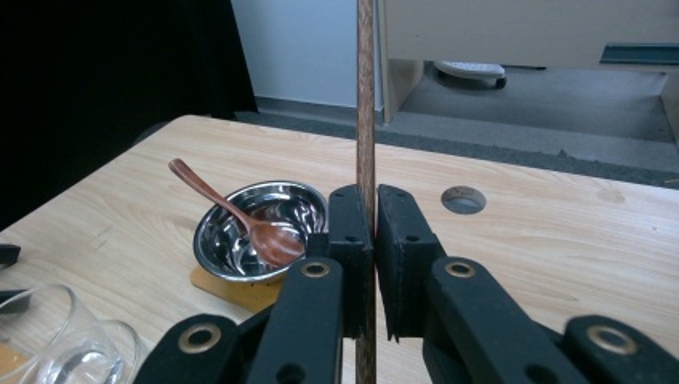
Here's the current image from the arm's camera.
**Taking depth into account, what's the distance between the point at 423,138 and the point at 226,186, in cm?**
122.8 cm.

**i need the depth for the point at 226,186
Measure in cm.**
48.2 cm.

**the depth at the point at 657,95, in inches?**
62.5 in.

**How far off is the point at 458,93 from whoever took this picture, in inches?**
72.2 in.

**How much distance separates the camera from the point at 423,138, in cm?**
156.2 cm.

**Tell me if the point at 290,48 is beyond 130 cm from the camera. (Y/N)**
Y.

